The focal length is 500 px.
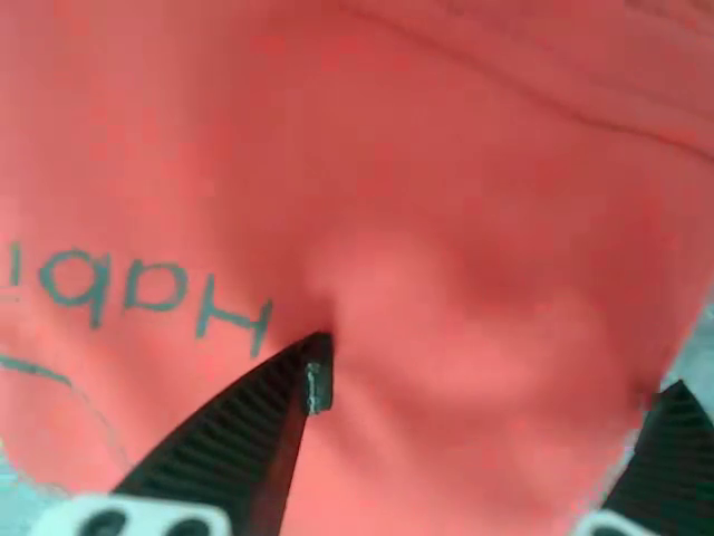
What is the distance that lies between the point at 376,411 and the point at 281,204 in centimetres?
6.1

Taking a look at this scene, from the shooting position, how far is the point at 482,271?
0.12 metres

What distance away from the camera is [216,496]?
8.3cm

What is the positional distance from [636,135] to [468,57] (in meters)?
0.04

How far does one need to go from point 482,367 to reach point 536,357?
0.01 m

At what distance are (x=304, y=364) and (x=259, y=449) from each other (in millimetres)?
28

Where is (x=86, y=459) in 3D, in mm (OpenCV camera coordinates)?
(-84, 57, 151)

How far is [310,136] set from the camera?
0.11 metres

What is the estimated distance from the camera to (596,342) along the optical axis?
12.6cm

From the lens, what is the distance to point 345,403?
13.6cm

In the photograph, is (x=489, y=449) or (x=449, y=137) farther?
(x=489, y=449)

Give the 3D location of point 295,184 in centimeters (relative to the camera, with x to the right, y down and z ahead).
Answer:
(-1.7, -2.0, 11.9)

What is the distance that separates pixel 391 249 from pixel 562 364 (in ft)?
0.17

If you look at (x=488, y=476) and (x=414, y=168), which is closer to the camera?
(x=414, y=168)

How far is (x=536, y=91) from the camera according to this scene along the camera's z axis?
107 millimetres

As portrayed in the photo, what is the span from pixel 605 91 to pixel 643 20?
0.02 m

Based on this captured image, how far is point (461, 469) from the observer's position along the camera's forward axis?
14.0cm

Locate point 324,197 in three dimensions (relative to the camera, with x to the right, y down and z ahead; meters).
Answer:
(-0.010, -0.017, 0.119)

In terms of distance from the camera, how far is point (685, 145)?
0.11m

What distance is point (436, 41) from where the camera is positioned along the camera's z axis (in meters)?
0.10
